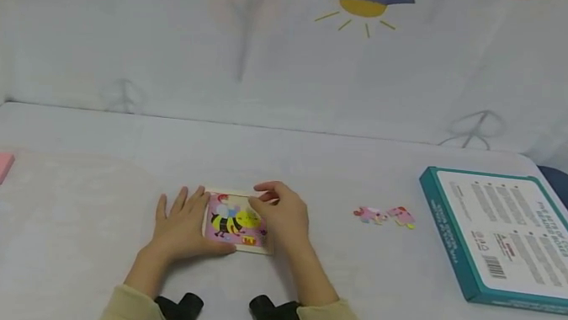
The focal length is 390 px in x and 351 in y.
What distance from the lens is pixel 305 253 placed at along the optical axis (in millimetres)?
501

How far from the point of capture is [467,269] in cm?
59.6

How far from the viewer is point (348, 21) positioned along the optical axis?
58.8 centimetres

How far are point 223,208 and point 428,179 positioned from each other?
0.338m

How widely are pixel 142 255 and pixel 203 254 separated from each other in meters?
0.087

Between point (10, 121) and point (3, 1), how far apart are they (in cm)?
23.8

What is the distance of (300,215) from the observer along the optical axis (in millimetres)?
537

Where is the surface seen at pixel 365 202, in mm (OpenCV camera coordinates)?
(122, 73, 668)

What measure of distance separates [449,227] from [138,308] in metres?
0.452

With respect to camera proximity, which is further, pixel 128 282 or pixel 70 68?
pixel 70 68

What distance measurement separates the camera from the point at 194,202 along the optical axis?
1.878ft

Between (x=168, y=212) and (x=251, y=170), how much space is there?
0.171m

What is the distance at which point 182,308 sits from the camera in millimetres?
459

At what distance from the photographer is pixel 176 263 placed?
0.518 m

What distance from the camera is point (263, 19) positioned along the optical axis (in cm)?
57.1

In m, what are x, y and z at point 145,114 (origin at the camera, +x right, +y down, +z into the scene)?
(-0.271, -0.098, 0.717)

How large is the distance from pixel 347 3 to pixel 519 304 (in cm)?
48.7

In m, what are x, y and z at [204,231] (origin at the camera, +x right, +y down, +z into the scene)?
(-0.115, 0.116, 0.556)

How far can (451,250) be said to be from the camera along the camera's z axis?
2.039 feet
